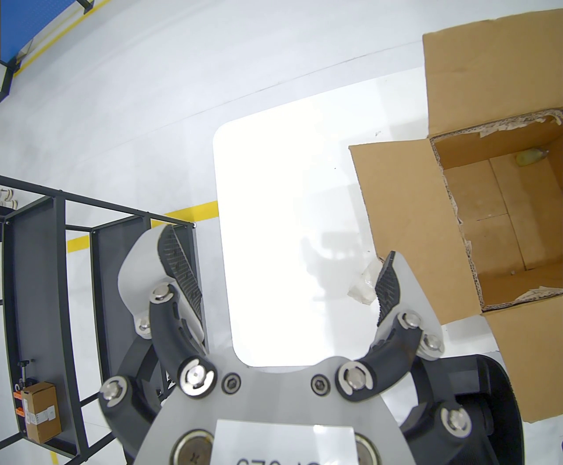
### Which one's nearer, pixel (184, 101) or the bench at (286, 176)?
the bench at (286, 176)

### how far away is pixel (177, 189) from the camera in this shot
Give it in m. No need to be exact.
1.30 m

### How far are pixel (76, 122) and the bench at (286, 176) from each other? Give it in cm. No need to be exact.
222 cm

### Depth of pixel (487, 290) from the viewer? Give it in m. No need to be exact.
0.35 m

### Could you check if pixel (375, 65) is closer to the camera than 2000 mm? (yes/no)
yes

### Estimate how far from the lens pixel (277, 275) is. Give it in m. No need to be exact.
0.47 m

